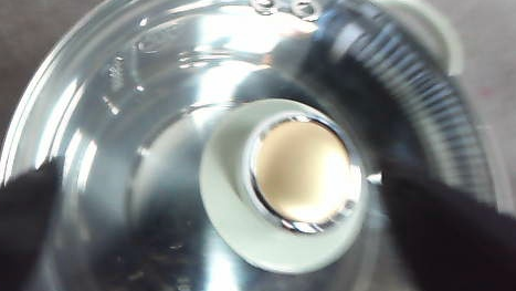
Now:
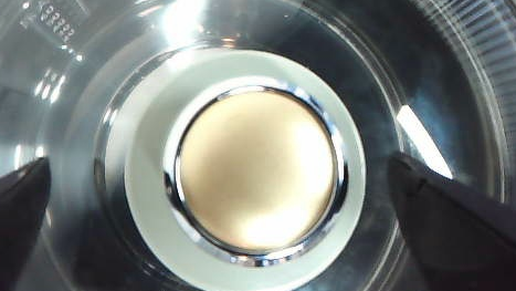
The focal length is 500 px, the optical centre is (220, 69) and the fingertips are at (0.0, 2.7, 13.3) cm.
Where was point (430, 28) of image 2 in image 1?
[393, 101]
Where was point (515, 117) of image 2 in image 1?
[455, 176]
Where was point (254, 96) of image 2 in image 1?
[300, 123]
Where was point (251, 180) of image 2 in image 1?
[300, 175]
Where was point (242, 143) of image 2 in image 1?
[294, 151]
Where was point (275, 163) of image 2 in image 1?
[315, 165]
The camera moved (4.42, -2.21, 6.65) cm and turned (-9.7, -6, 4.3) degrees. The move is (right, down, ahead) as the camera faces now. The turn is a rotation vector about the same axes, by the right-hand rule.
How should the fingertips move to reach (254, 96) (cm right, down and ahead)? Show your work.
In image 1: (300, 123)
Lens distortion: small
Corrected for the turn = (300, 123) rotated by (9.7, 6, -4.3) degrees = (355, 30)
Parallax in x = 355 - 254 = 101 px
Pixels from centre = 355 - 220 = 135 px
Depth = (focal length * move right - pixels from centre * move ahead) / parallax = (500 * 4.42 - 135 * 6.65) / 101 = (2210 - 897.75) / 101 = 1312.25 / 101 = 13.0 cm
Right of the camera = (x - centre x) * depth / focal length = (254 - 220) * 13.0 / 500 = 0.9 cm
Down from the camera = (y - centre y) * depth / focal length = (96 - 69) * 13.0 / 500 = 0.7 cm
From the fingertips = (right, down, depth) - fingertips = (0.9, 0.7, 13.0) - (0.0, 2.7, 13.3) = (0.9, -2.0, -0.3) cm
Between the fingers? no
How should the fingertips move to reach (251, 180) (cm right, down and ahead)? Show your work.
In image 1: (300, 175)
Lens distortion: small
Corrected for the turn = (300, 175) rotated by (9.7, 6, -4.3) degrees = (357, 82)
Parallax in x = 357 - 251 = 106 px
Pixels from centre = 357 - 220 = 137 px
Depth = (focal length * move right - pixels from centre * move ahead) / parallax = (500 * 4.42 - 137 * 6.65) / 106 = (2210 - 911.05) / 106 = 1298.95 / 106 = 12.3 cm
Right of the camera = (x - centre x) * depth / focal length = (251 - 220) * 12.3 / 500 = 0.8 cm
Down from the camera = (y - centre y) * depth / focal length = (180 - 69) * 12.3 / 500 = 2.7 cm
From the fingertips = (right, down, depth) - fingertips = (0.8, 2.7, 12.3) - (0.0, 2.7, 13.3) = (0.8, 0.0, -1.0) cm
Between the fingers? yes
